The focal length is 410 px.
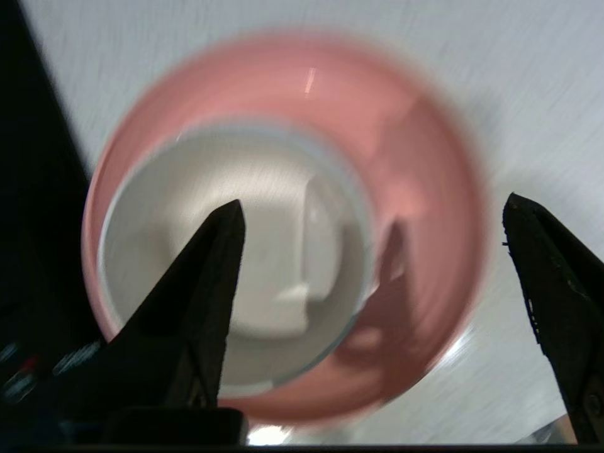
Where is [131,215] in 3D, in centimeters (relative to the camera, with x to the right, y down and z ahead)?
(-8.4, -0.5, 21.1)

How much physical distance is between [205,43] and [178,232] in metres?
0.130

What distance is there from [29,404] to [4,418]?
0.015 metres

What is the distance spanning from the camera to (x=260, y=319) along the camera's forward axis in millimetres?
222

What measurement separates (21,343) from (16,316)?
0.017 metres

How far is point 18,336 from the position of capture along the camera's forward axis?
24.4 cm

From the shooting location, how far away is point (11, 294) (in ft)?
0.829

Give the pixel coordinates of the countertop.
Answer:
(598, 107)

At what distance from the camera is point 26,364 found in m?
0.240

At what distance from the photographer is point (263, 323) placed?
0.222 meters

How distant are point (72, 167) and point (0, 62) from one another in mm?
95

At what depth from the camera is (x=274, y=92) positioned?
0.802ft

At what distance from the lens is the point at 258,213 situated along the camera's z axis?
23.0 cm

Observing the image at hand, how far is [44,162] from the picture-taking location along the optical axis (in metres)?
0.269

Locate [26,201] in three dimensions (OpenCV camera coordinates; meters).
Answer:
(-0.167, -0.015, 0.264)
